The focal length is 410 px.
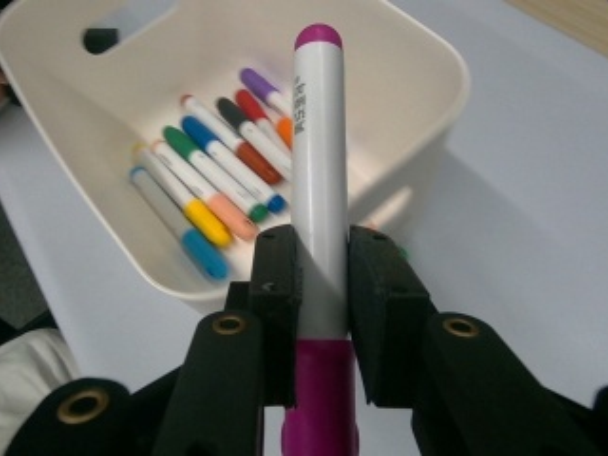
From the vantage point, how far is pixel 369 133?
32.3cm

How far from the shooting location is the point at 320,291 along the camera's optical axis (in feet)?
0.31

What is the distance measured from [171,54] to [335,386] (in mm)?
341

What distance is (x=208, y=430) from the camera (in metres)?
0.05

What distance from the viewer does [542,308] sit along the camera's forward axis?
289 millimetres

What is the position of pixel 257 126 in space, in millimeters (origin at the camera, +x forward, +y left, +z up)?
(353, 40, 87)

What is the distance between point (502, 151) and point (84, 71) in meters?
0.34

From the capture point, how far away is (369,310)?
0.268ft

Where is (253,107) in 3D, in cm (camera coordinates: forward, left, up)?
(36.2, 4.5, 10.6)

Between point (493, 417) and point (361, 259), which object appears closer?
point (493, 417)

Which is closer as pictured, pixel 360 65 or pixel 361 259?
pixel 361 259

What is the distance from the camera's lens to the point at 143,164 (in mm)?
350

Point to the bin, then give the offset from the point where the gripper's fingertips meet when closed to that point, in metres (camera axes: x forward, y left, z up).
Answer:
[436,86], offset (0.108, -0.067, 0.081)

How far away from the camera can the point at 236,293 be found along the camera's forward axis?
0.09 m

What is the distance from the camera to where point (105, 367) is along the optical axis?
0.30m

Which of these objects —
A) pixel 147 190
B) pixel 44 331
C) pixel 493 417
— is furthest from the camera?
pixel 44 331

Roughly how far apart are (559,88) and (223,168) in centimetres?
29.5
